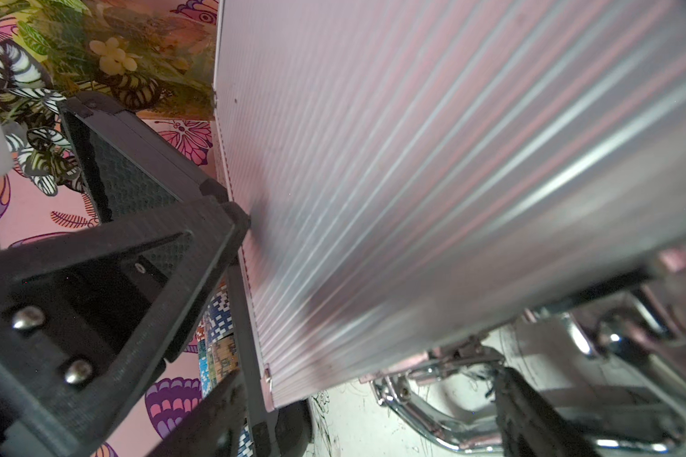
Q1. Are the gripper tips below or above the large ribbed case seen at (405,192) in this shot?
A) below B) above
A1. A)

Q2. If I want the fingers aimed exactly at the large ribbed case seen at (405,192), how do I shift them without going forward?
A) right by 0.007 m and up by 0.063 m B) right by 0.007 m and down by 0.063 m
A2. A)

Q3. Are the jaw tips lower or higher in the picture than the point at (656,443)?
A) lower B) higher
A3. B)

